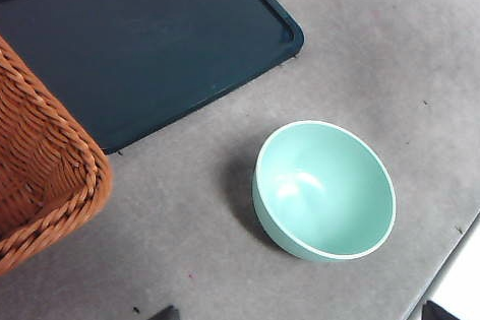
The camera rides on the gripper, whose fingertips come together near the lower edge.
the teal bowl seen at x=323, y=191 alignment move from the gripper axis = 18 mm to the right, 63 mm down
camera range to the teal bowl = 419 mm
